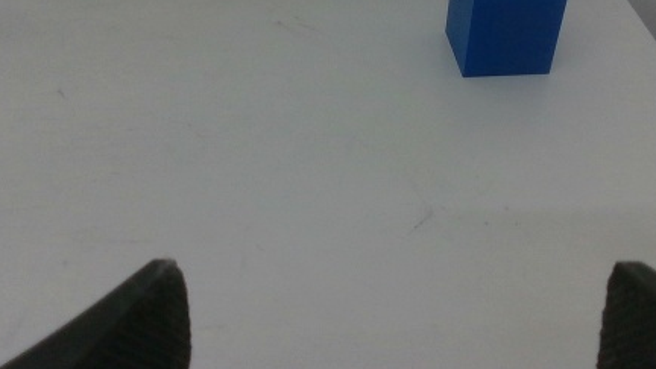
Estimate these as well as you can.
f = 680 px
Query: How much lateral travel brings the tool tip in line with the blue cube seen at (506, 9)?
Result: right 7 cm
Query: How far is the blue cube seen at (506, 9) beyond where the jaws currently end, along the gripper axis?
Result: roughly 26 cm
